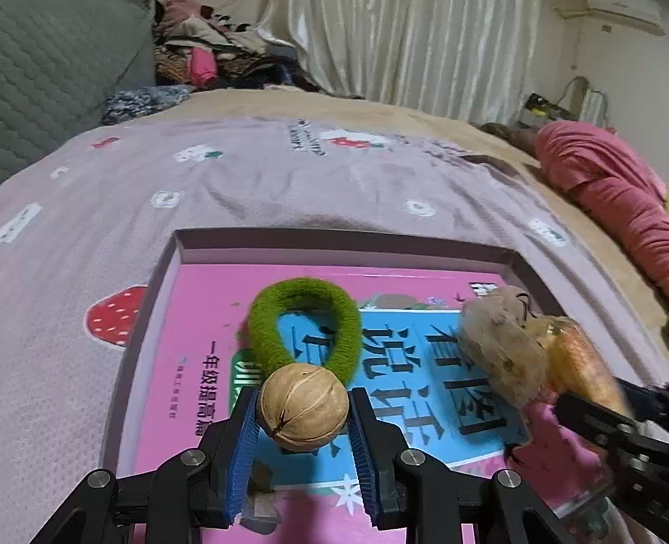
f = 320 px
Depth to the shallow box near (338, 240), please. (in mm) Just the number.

247

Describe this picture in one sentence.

A black gripper holds a walnut above a shallow box on a bed, with a fuzzy green ring and a tied plastic bag also in the box, and curtains and piled clothes in the background.

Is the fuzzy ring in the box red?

No, it's green.

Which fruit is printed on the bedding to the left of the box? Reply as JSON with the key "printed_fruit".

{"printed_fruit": "strawberry"}

